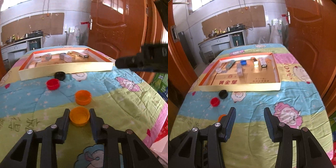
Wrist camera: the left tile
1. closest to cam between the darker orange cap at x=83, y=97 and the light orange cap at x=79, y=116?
light orange cap
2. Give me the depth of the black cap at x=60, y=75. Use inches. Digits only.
7.8
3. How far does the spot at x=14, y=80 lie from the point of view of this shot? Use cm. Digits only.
17.5
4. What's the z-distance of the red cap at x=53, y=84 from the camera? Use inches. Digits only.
6.9
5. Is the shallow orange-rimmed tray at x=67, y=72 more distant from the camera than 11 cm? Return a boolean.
True
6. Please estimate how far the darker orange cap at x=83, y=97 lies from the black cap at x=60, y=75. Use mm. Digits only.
88
